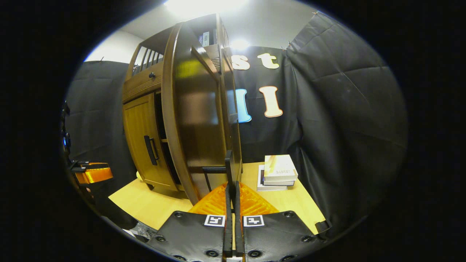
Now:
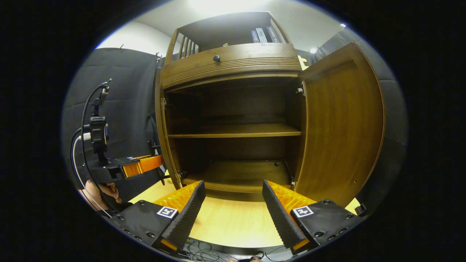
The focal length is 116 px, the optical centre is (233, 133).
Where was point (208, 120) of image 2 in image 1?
hidden
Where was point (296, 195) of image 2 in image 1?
on the gripper
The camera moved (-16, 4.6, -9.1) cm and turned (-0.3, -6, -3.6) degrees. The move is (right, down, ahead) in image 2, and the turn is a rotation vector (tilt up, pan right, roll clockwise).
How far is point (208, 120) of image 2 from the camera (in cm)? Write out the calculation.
Same point in image 1: hidden, so can't triangulate
Depth by eye: about 77.1 cm
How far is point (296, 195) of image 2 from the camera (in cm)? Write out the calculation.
Same point in image 1: it moves with the camera, so can't triangulate
Depth by eye: about 9.2 cm
